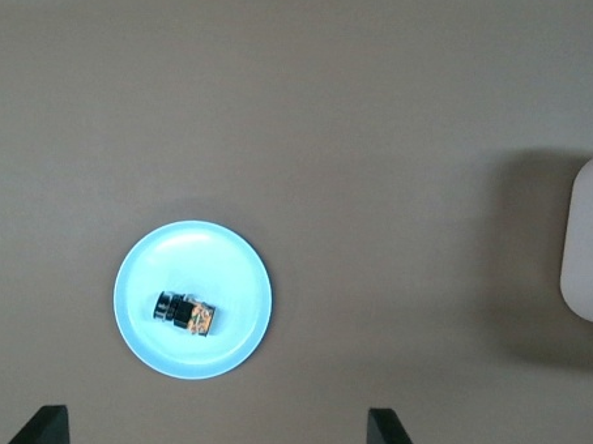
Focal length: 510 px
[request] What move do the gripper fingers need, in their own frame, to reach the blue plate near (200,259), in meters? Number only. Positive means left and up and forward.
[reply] (0.049, 0.006, 0.444)
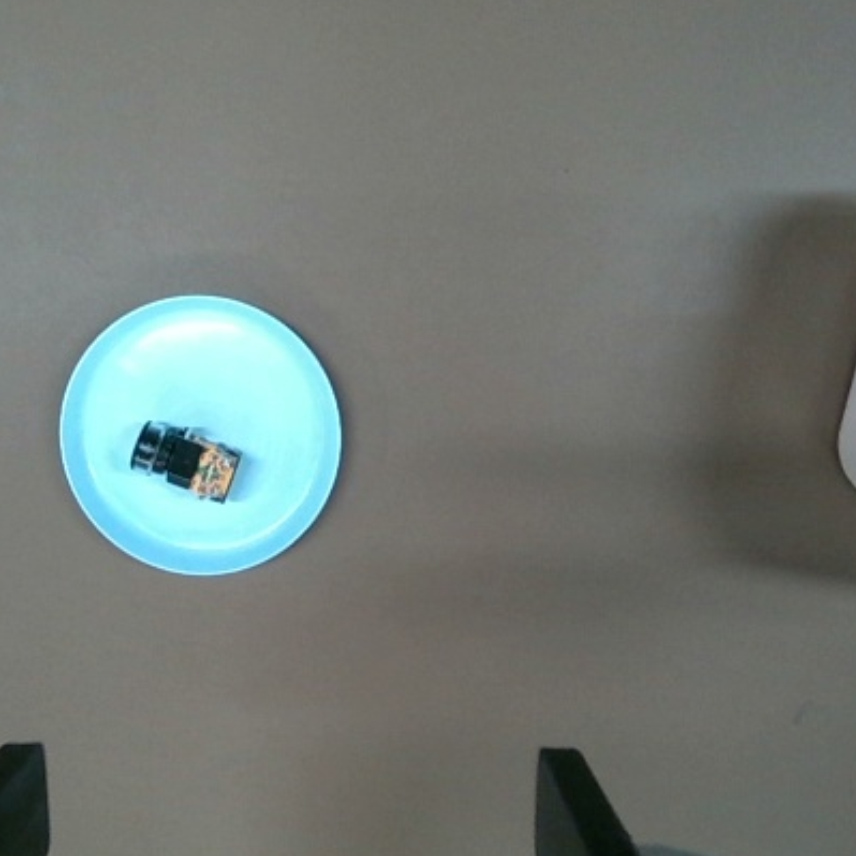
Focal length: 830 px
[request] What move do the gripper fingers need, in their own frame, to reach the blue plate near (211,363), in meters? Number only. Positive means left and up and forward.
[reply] (0.078, 0.104, 0.400)
